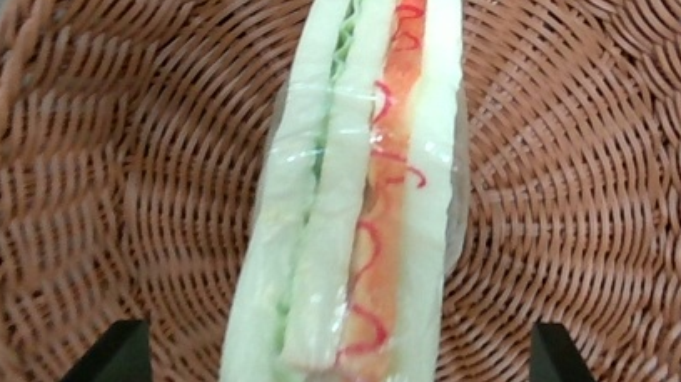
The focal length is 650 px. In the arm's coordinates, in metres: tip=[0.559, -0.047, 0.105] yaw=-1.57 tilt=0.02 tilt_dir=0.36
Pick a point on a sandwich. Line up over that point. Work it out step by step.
Sandwich: pixel (358, 217)
Going straight down, the gripper lands at: (345, 332)
Offset right in the image ~ 0.003 m
Offset up in the image ~ 0.030 m
Image right, in the arm's axes = (cos(yaw), sin(yaw)) = (cos(-1.57), sin(-1.57)) = (0.001, -1.000)
Image up, in the arm's axes = (-sin(yaw), cos(yaw)) = (1.000, 0.001)
Move = offset right * image right + offset up * image up = 0.003 * (0.001, -1.000) + 0.030 * (1.000, 0.001) = (0.030, -0.003) m
Goal = tip + move = (0.559, -0.047) + (0.030, -0.003) = (0.589, -0.050) m
Length of the move = sqrt(0.030**2 + (-0.003)**2) = 0.030 m
Lined up before moving (within 0.02 m)? 0.030 >= 0.02, so no
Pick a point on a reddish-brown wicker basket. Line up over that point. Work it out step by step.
Reddish-brown wicker basket: pixel (655, 134)
Going straight down, the gripper lands at: (345, 332)
Offset right in the image ~ 0.112 m
Offset up in the image ~ 0.035 m
Image right, in the arm's axes = (cos(yaw), sin(yaw)) = (cos(-1.57), sin(-1.57)) = (0.001, -1.000)
Image up, in the arm's axes = (-sin(yaw), cos(yaw)) = (1.000, 0.001)
Move = offset right * image right + offset up * image up = 0.112 * (0.001, -1.000) + 0.035 * (1.000, 0.001) = (0.035, -0.112) m
Goal = tip + move = (0.559, -0.047) + (0.035, -0.112) = (0.594, -0.159) m
Length of the move = sqrt(0.035**2 + (-0.112)**2) = 0.117 m
Lined up before moving (within 0.02 m)? 0.117 >= 0.02, so no
